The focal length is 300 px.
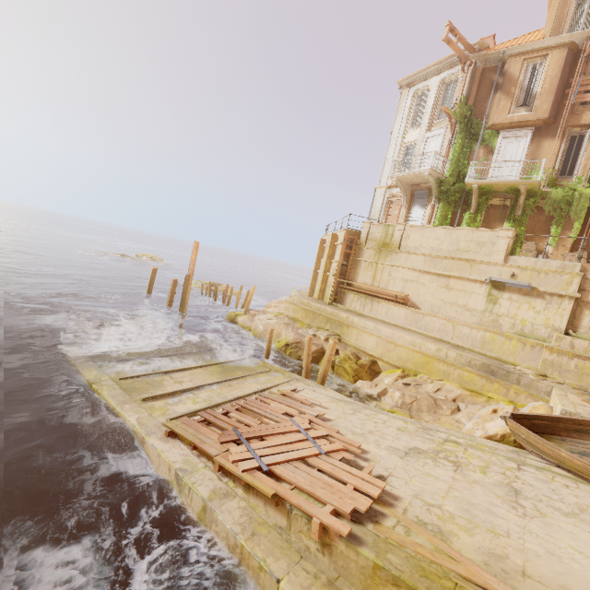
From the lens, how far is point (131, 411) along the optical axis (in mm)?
8273

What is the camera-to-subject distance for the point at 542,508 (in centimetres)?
573

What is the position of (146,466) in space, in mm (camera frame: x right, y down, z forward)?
(-3594, 4150, 7121)

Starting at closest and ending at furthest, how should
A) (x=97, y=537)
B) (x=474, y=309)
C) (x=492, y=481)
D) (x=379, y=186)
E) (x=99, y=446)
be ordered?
(x=97, y=537), (x=492, y=481), (x=99, y=446), (x=474, y=309), (x=379, y=186)

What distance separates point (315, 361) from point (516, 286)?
32.1 feet

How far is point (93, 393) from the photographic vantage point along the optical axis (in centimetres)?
917

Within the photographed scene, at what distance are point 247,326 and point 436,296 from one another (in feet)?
38.0

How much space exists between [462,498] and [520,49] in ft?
79.2

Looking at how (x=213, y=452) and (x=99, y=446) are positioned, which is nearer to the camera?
(x=213, y=452)

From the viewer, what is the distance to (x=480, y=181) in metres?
17.0

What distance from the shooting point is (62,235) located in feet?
250

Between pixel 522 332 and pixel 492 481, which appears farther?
pixel 522 332

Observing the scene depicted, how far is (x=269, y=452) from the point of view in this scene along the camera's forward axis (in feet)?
21.5

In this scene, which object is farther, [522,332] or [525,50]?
[525,50]

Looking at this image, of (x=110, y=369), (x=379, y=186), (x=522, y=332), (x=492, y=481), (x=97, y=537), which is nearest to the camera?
(x=97, y=537)

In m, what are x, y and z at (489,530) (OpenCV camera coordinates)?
(3.35, 4.06, 5.09)

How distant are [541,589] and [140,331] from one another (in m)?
17.2

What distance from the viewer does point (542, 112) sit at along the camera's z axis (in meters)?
16.6

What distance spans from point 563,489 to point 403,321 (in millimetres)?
10097

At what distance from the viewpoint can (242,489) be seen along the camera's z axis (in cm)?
600

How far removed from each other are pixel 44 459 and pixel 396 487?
8269 mm

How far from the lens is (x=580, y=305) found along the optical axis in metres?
11.4

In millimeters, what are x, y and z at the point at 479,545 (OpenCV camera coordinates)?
(2998, 4060, 4785)
